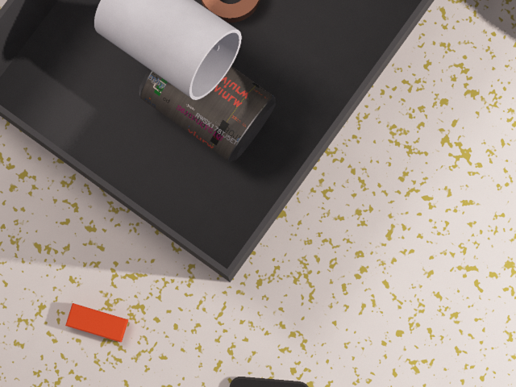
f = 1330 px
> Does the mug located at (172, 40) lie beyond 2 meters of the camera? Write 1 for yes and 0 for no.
0
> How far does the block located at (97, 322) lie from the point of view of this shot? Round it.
approximately 1.2 meters
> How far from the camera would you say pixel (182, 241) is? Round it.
approximately 1.1 meters
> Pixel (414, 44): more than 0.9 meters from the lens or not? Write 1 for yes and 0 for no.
1
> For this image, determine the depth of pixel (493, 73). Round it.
approximately 1.3 meters
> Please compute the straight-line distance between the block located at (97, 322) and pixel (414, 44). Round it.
approximately 0.4 meters
